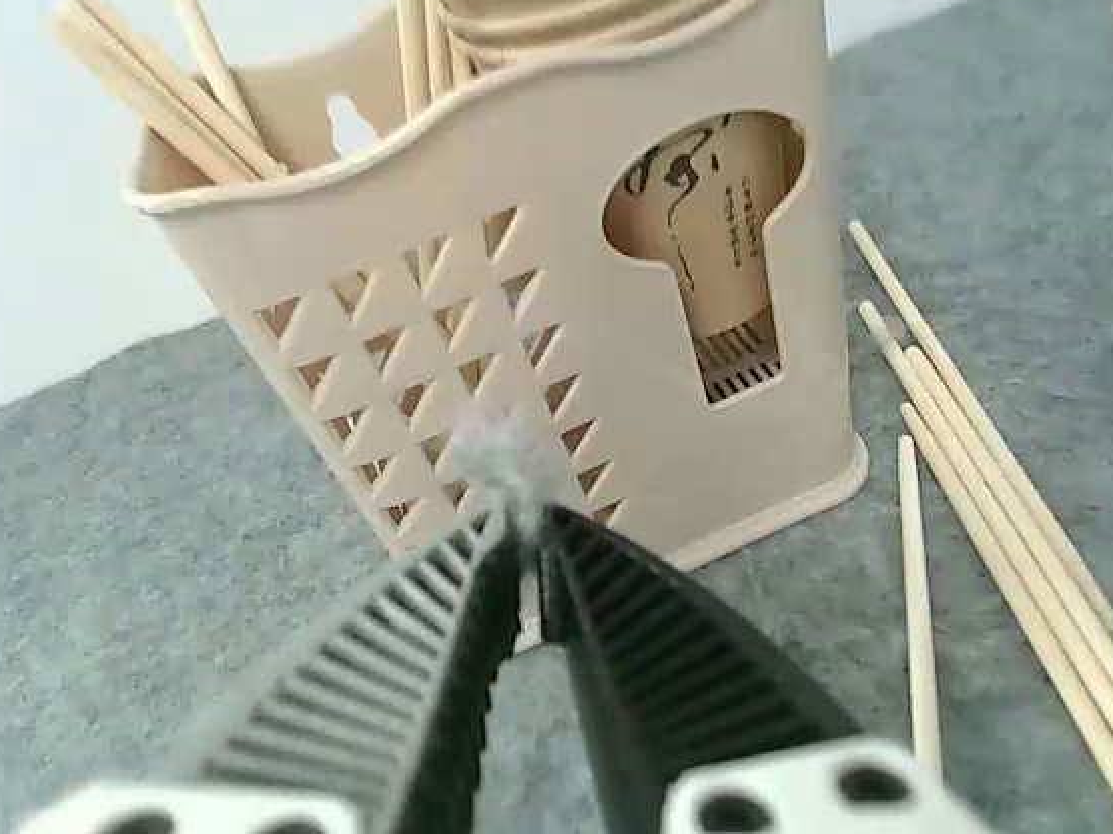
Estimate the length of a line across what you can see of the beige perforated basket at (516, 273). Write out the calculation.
True size ≈ 13.4 cm
Opposite edges: (253, 360), (838, 219)
Apparent size = √((838 - 253)² + (360 - 219)²) = 602 px
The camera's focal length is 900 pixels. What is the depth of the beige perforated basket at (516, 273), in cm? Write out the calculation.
Depth = focal length · true size / apparent size = 900 · 13.4 / 602 = 20.0 cm
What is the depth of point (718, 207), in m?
0.202
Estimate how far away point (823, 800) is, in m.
0.071
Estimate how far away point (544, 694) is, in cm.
24.7
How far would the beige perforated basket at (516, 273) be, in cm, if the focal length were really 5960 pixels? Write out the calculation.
Depth = focal length · true size / apparent size = 5960 · 13.4 / 602 = 132.7 cm
